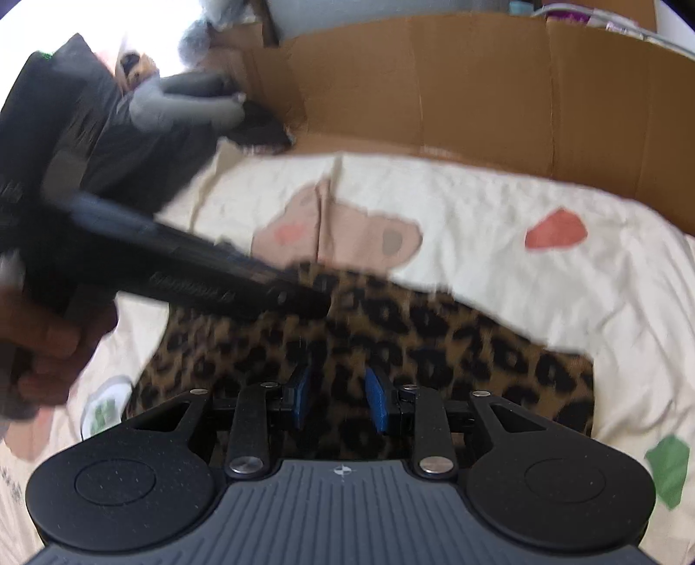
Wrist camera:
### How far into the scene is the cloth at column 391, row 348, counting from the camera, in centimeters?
18.2 centimetres.

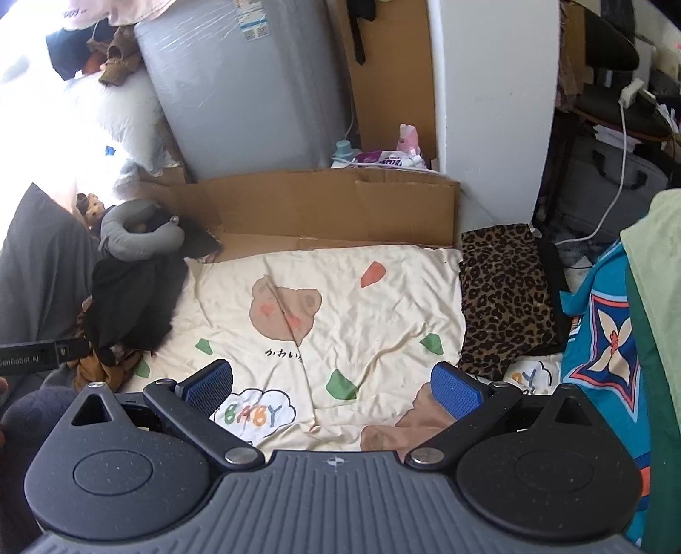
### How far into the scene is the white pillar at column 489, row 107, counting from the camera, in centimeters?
50.4 centimetres.

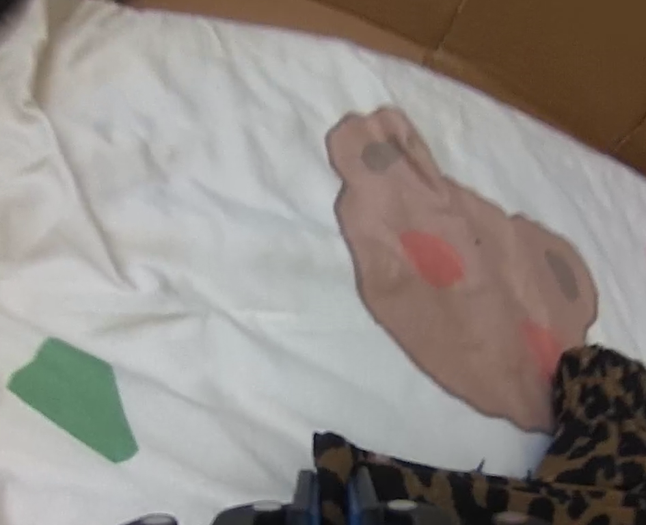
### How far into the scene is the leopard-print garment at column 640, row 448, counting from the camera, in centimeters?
18.0 centimetres.

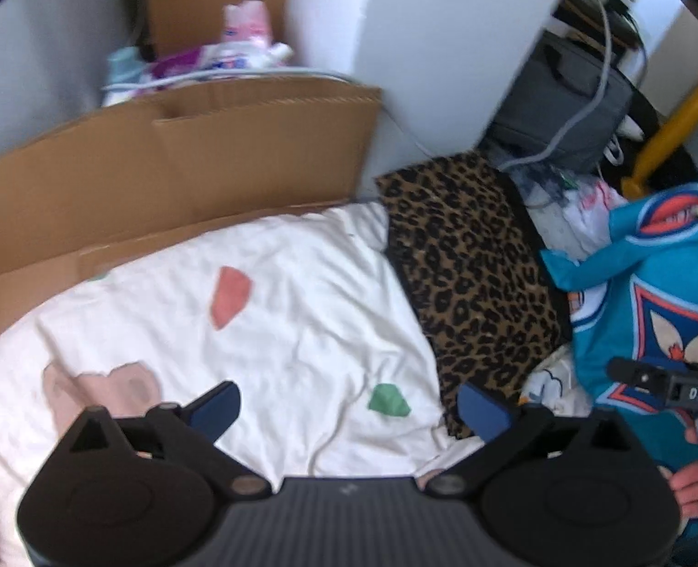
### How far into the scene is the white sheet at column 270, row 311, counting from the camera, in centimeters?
41.1 centimetres.

